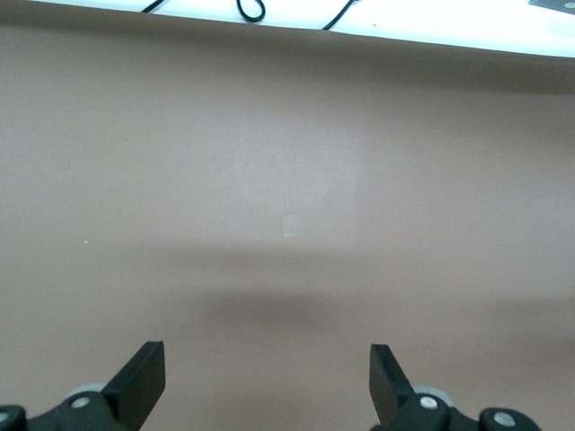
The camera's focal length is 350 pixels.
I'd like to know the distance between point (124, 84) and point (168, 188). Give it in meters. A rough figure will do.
approximately 0.16 meters
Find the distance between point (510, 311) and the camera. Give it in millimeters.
approximately 529 millimeters
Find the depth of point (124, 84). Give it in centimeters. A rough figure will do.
approximately 49 centimeters
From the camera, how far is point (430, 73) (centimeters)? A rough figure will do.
approximately 51 centimeters
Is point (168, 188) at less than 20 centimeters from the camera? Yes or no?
no
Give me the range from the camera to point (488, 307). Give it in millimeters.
approximately 527 millimeters
